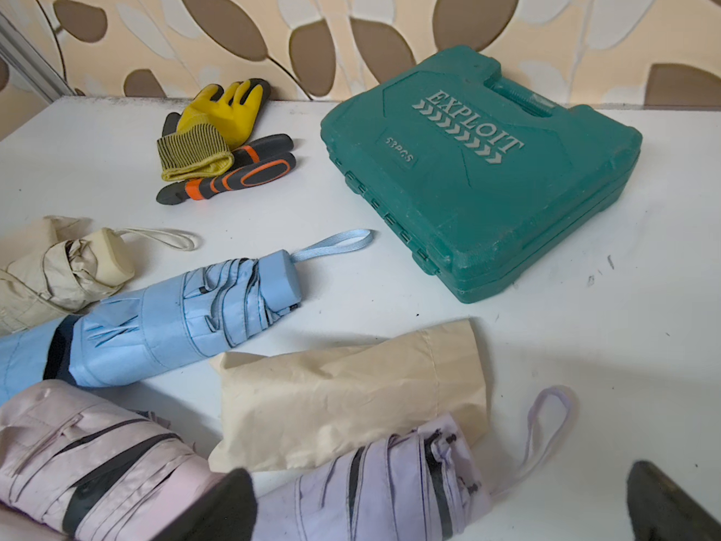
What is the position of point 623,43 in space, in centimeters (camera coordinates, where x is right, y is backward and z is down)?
(26.5, -33.1, -21.5)

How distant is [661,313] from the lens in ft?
0.728

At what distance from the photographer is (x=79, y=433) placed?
0.274 metres

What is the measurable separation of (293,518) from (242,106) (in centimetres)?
46.6

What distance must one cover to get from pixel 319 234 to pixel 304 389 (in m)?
0.182

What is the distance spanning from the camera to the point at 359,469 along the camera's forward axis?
0.196 m

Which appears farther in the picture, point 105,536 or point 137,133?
point 137,133

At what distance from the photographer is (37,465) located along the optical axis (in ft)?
0.862

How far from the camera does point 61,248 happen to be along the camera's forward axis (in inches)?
15.78

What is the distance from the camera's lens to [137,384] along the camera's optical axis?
32.9cm

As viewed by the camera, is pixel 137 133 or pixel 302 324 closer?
pixel 302 324

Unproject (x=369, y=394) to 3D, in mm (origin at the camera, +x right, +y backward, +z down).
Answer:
(8, -225, 71)

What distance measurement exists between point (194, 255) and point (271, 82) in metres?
0.289

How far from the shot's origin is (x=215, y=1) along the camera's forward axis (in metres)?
0.520

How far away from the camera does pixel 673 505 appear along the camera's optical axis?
62mm

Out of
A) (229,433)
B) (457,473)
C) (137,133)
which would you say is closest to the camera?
(457,473)

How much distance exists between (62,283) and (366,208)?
0.276 meters

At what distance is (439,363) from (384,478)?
7.4 cm

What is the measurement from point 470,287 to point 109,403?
0.887 feet

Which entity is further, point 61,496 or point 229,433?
point 61,496

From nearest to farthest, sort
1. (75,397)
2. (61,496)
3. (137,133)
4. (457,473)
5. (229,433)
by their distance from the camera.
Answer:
(457,473) → (229,433) → (61,496) → (75,397) → (137,133)

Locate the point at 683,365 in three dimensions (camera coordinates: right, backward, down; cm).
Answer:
(20.9, -19.9, 5.7)

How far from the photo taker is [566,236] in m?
0.272
